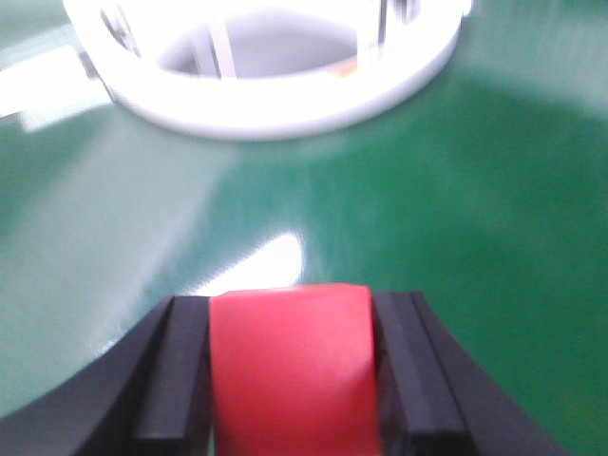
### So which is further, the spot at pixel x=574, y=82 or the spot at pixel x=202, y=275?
The spot at pixel x=574, y=82, I'd say.

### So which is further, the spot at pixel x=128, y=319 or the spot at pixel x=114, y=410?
The spot at pixel x=128, y=319, I'd say.

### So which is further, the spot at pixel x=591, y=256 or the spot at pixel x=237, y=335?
The spot at pixel x=591, y=256, I'd say.

